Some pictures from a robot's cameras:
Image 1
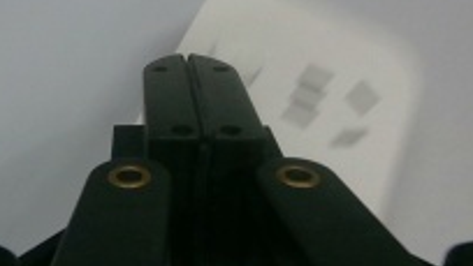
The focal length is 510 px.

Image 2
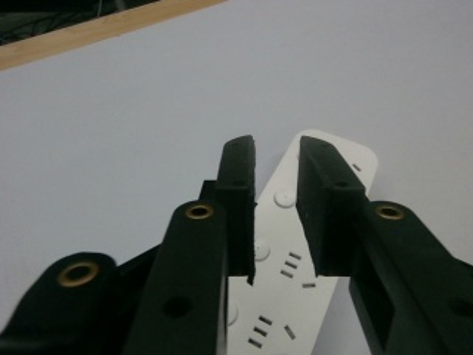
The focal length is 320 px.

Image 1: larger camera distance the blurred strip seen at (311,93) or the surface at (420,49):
surface at (420,49)
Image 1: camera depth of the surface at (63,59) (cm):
17.8
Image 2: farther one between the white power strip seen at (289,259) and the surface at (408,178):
surface at (408,178)
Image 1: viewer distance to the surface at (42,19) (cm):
18.3
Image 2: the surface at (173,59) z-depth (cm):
39.4
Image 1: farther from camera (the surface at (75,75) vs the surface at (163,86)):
surface at (75,75)
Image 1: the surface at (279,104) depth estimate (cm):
15.4
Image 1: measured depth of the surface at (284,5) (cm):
17.0
